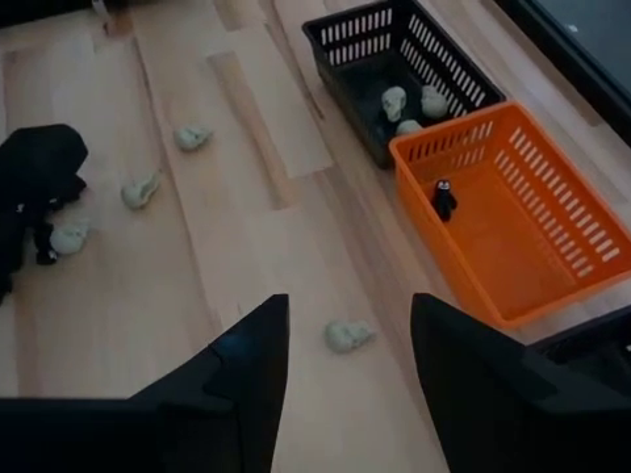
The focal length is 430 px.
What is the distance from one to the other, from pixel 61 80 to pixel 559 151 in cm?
45.4

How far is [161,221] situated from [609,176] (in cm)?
38.2

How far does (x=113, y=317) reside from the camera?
307mm

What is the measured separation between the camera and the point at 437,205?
35.0 cm

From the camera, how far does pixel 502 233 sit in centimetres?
34.2

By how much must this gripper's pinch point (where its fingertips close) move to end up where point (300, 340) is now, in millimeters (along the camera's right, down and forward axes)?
(-19, 55, 192)

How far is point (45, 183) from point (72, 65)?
0.236 meters

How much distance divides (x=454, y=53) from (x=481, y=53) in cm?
9.6

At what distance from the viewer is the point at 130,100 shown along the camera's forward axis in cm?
40.8

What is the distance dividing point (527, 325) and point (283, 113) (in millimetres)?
272

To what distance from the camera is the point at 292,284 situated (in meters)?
0.321

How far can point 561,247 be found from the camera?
327 millimetres

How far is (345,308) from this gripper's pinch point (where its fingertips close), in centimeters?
20.8

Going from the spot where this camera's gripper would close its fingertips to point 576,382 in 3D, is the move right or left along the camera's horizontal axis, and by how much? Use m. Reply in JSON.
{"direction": "right", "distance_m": 0.030}

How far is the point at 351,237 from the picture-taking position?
0.341 meters

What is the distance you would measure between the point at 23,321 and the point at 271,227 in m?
0.195

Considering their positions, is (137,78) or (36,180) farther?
(137,78)

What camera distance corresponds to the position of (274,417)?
0.281ft

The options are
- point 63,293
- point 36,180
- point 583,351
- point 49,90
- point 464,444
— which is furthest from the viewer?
point 49,90

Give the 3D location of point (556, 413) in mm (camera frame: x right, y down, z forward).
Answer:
(30, 22, 54)

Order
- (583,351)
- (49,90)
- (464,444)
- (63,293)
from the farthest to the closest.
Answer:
(49,90)
(63,293)
(583,351)
(464,444)

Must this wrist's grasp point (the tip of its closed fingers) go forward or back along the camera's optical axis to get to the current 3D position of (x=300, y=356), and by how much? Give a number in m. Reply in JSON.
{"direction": "forward", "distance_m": 0.187}

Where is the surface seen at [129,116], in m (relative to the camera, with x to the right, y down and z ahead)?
(-0.176, -0.113, 0.398)

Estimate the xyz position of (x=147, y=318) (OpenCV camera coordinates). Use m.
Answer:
(-0.122, 0.060, 0.307)

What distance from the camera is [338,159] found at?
14.84 inches

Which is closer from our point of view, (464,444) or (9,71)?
(464,444)

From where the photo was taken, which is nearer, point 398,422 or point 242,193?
point 398,422
